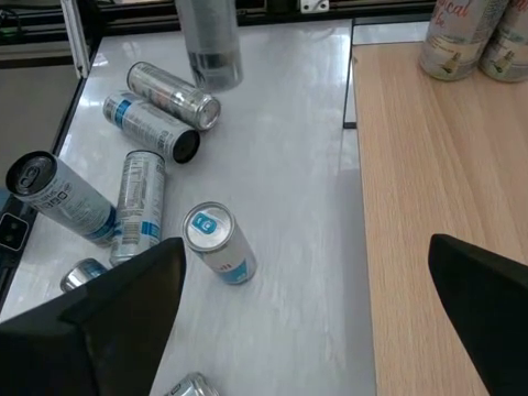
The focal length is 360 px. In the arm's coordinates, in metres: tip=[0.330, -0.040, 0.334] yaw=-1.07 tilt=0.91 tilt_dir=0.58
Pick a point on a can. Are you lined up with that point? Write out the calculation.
Can: pixel (43, 182)
Going straight down, the gripper lands at: (314, 368)
Error right in the image ≈ -0.264 m
Error up in the image ≈ 0.158 m
Image right, in the arm's axes = (cos(yaw), sin(yaw)) = (cos(-1.07), sin(-1.07)) = (0.480, -0.877)
Image up, in the arm's axes = (-sin(yaw), cos(yaw)) = (0.877, 0.480)
Move = error right × image right + error up × image up = -0.264 × (0.480, -0.877) + 0.158 × (0.877, 0.480) = (0.012, 0.307) m
Goal = tip + move = (0.330, -0.040) + (0.012, 0.307) = (0.342, 0.267) m
Distance to move = √(0.012² + 0.307²) = 0.307 m
Lined up (within 0.02 m)? 0.307 ≥ 0.02, so no
